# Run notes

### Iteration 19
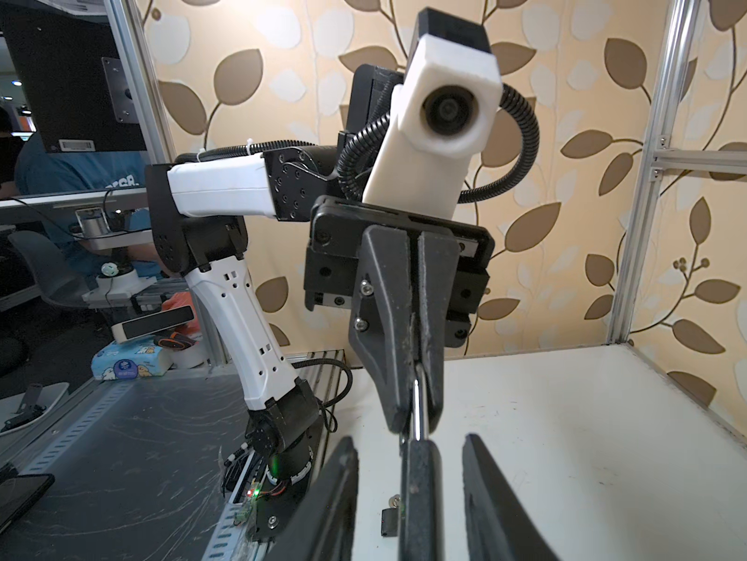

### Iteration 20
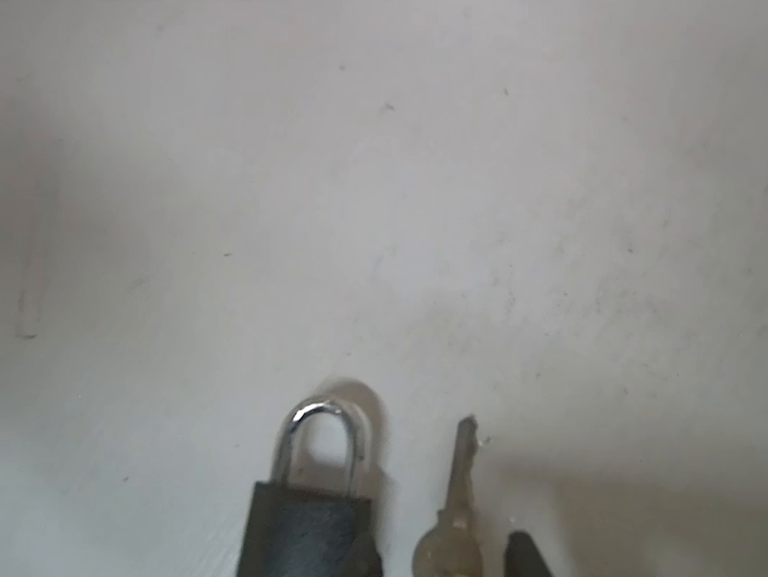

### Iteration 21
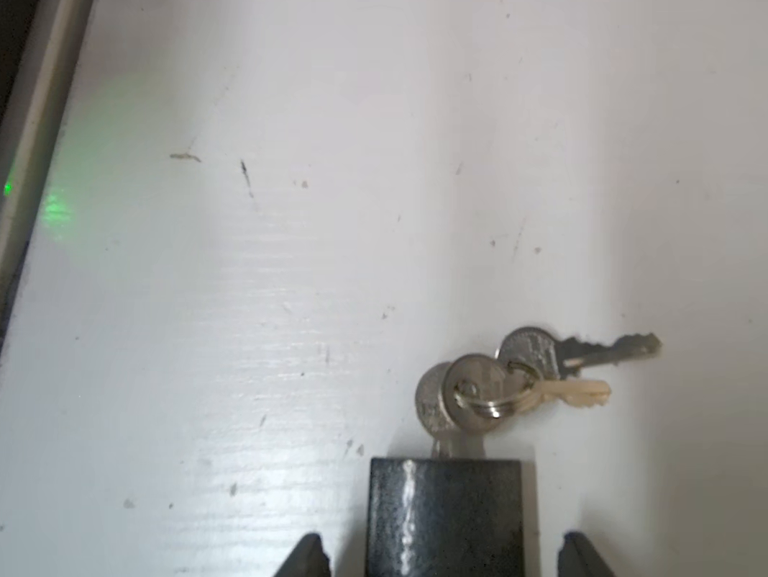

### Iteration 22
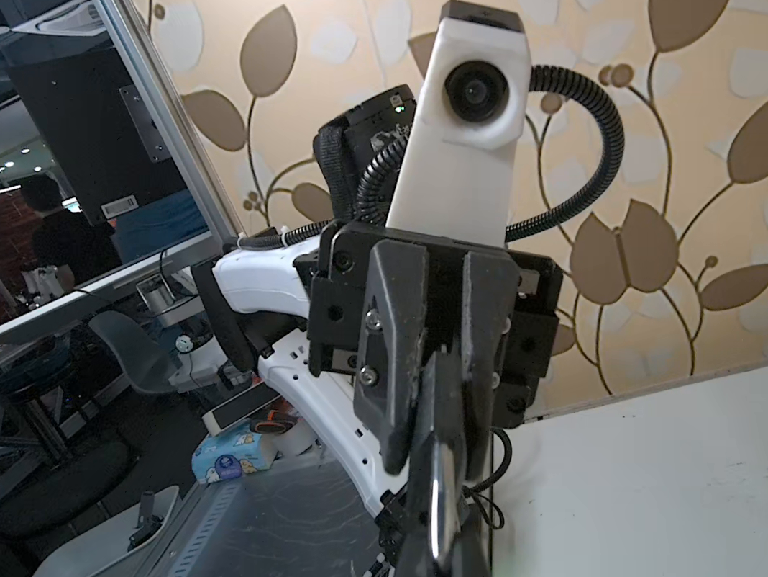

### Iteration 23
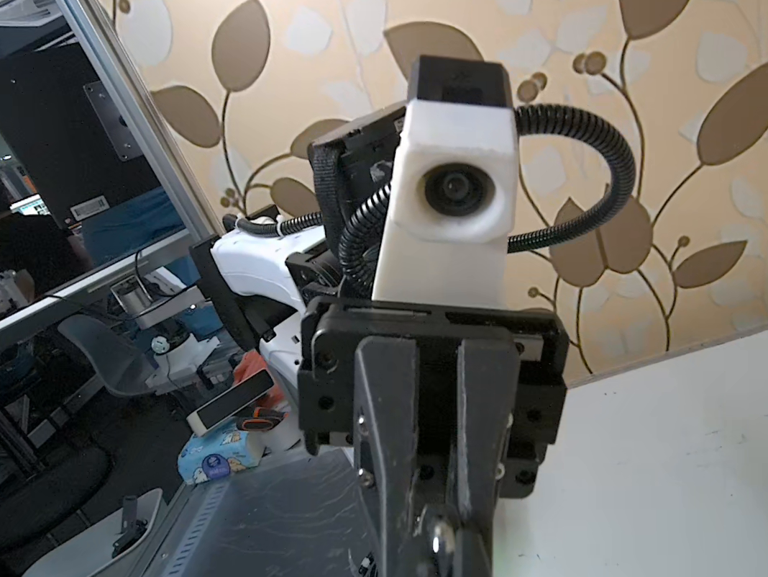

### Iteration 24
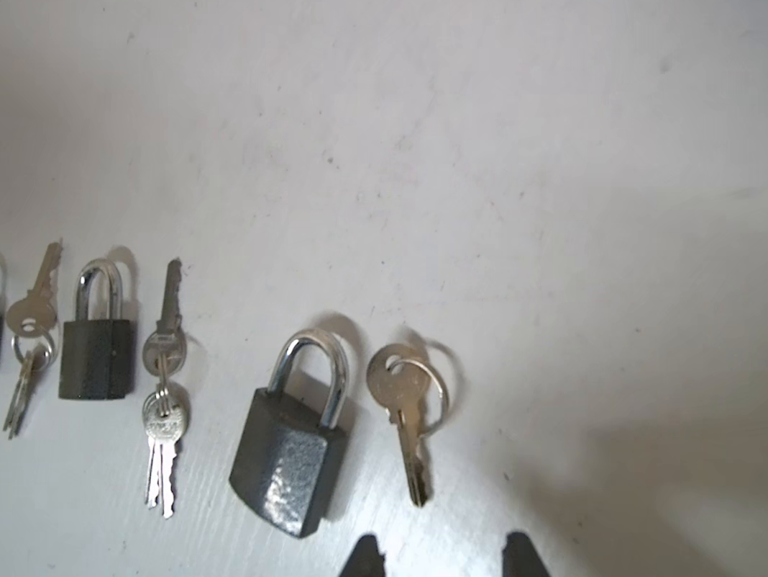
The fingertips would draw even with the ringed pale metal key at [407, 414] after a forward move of 4.2 cm.
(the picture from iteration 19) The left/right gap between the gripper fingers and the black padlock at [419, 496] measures 0.3 cm right.
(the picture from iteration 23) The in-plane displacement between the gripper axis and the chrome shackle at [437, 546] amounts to 0.0 cm left and 0.5 cm up.
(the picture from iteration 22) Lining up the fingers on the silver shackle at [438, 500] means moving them 0.0 cm left and 0.9 cm up.
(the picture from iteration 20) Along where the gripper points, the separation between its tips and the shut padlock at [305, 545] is 2.0 cm.
